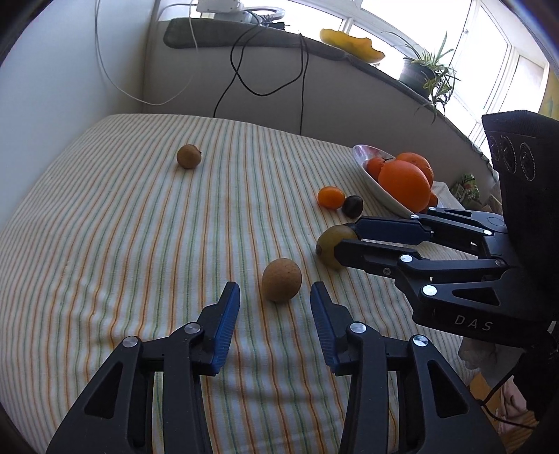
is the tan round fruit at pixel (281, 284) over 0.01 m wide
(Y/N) Y.
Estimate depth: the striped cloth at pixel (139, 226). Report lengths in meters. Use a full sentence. The striped cloth at pixel (139, 226) is at a depth of 0.141 m.
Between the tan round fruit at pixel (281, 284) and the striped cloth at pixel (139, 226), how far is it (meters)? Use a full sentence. Going straight from the striped cloth at pixel (139, 226) to the tan round fruit at pixel (281, 284) covers 0.115 m.
